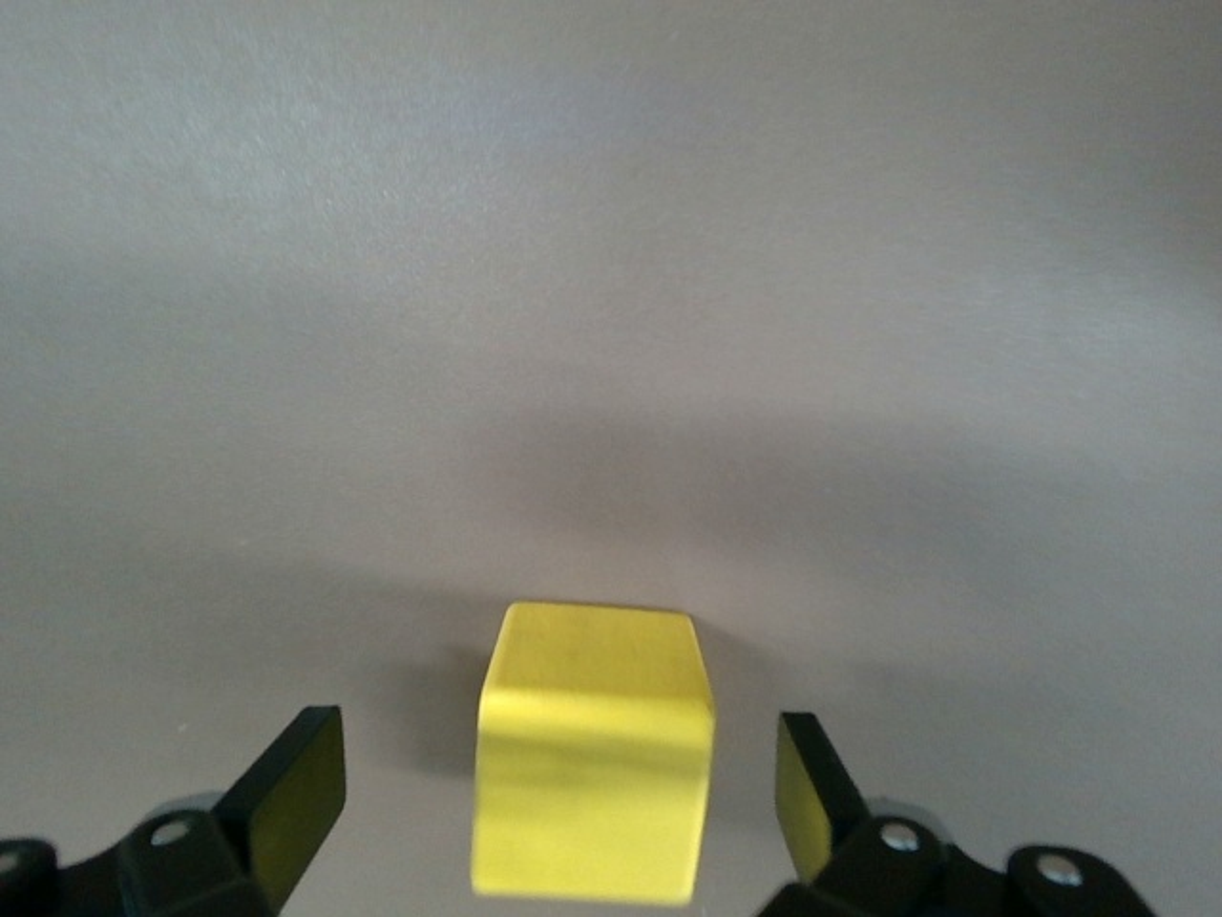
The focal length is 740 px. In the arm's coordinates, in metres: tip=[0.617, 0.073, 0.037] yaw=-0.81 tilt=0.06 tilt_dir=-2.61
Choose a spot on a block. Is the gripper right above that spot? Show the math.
Block: at (594, 755)
Going straight down, the gripper lands at: (567, 730)
Gap right in the picture: about 0.006 m
Gap up in the picture: about -0.001 m
Picture right, in the arm's axes = (cos(yaw), sin(yaw)) = (cos(-0.81), sin(-0.81)) = (0.689, -0.724)
Picture up, in the arm's axes = (-sin(yaw), cos(yaw)) = (0.724, 0.689)
Move = gap right * picture right + gap up * picture up = 0.006 * (0.689, -0.724) + (-0.001) * (0.724, 0.689) = (0.003, -0.005) m
Goal = tip + move = (0.617, 0.073) + (0.003, -0.005) = (0.620, 0.068) m
Length of the move = sqrt(0.003^2 + (-0.005)^2) = 0.006 m
Lined up (within 0.02 m)? 0.006 < 0.02, so yes
